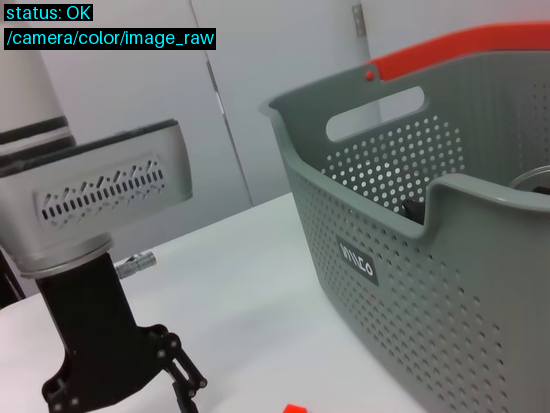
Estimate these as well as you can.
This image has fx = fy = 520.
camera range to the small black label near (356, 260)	0.356 m
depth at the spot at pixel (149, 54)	0.738 m
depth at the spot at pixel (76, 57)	0.717 m
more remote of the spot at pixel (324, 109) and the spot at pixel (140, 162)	The spot at pixel (324, 109)
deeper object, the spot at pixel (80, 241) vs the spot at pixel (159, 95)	The spot at pixel (159, 95)
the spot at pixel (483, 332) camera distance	0.247 m
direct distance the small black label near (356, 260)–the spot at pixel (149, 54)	0.516 m
